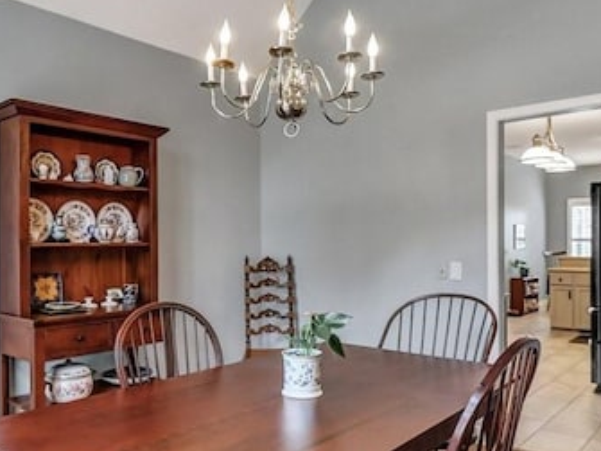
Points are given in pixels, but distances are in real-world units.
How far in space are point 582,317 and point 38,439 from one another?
26.2ft

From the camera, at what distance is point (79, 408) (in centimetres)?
173

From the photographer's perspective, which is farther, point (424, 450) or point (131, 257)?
point (131, 257)

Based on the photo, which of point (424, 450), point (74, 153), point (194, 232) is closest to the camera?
point (424, 450)

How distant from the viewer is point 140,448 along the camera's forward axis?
1405 millimetres

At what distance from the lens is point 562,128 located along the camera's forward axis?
7.19m

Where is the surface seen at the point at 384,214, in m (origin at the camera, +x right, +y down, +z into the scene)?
(0.58, -0.07, 3.99)

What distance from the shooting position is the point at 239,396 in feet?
6.15

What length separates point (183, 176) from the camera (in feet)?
13.3

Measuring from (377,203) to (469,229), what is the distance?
0.68 metres

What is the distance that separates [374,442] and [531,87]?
2643 millimetres

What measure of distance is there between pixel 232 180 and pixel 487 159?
188cm

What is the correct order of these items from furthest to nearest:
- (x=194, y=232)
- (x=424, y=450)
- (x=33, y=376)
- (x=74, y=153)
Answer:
(x=194, y=232) > (x=74, y=153) > (x=33, y=376) > (x=424, y=450)

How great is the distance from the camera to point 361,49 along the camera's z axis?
4.12m

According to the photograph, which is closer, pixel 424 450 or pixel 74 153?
pixel 424 450

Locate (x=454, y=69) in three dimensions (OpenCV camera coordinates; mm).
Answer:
(968, -983, 3700)

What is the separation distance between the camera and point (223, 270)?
170 inches

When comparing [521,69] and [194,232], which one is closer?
[521,69]

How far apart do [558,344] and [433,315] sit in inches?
160

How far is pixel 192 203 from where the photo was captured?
4.11m

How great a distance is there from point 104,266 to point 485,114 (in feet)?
8.37

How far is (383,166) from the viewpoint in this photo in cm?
400

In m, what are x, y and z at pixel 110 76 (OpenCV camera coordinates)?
(-1.22, -0.95, 3.59)
